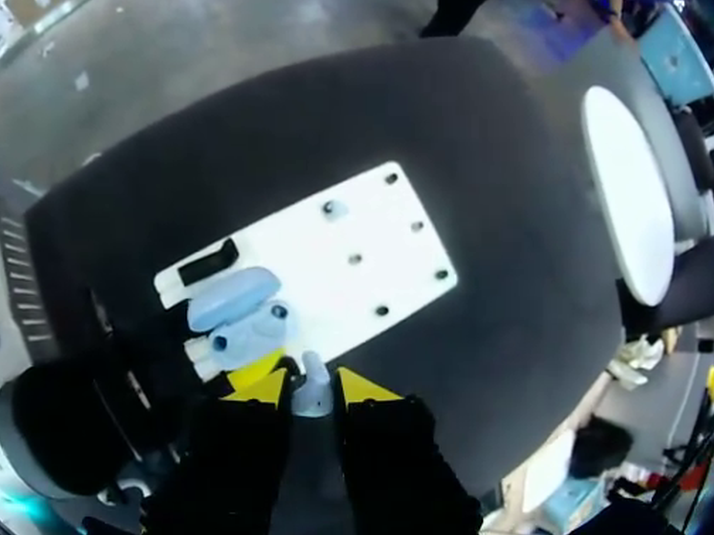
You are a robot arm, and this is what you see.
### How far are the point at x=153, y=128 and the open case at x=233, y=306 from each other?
30.4 centimetres.

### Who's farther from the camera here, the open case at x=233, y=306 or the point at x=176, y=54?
The point at x=176, y=54.

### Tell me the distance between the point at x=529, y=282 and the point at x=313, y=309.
28.6 centimetres.

